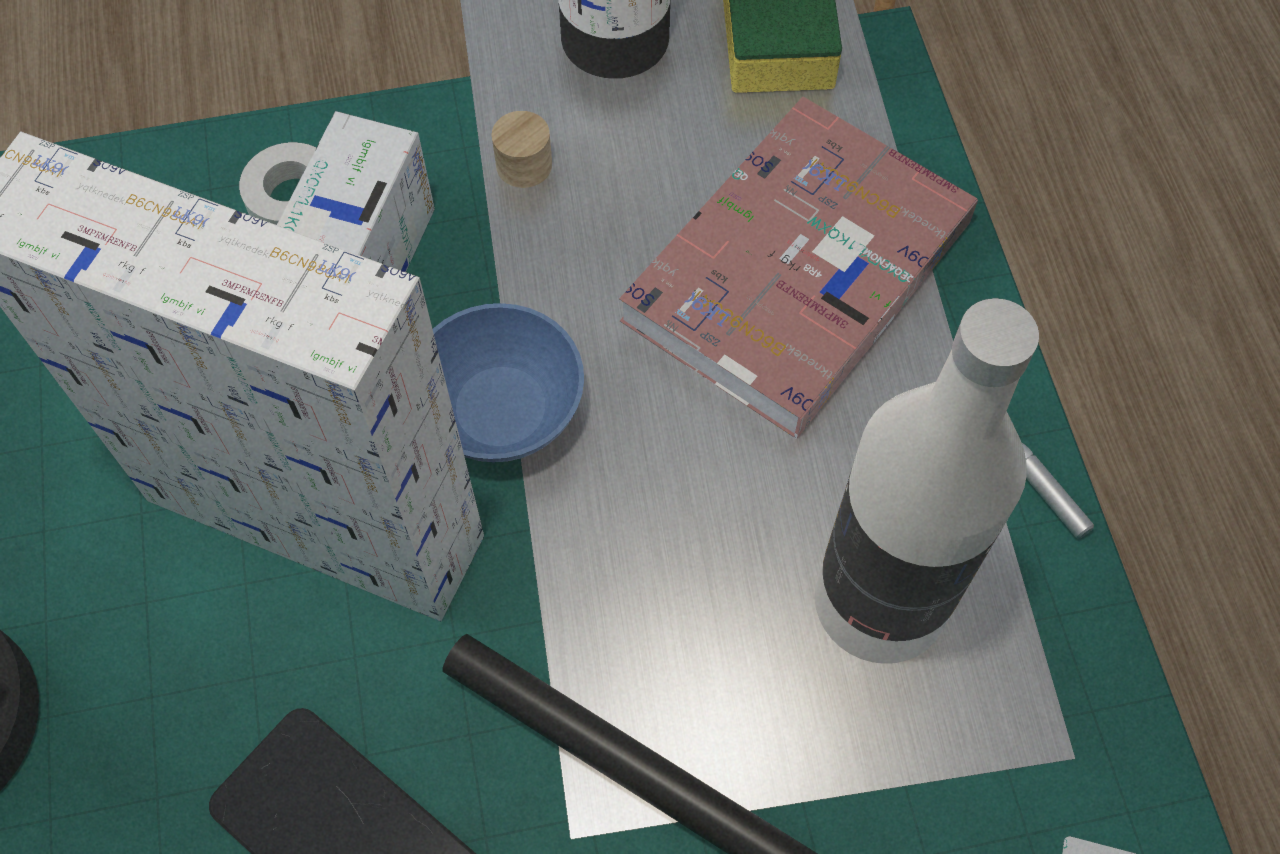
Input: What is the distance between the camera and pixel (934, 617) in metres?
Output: 0.743 meters
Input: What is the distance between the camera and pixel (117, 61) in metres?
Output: 2.181 meters
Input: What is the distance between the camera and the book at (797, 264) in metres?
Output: 0.891 meters
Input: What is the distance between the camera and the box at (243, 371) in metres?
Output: 0.598 meters
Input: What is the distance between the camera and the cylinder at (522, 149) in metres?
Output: 0.923 meters
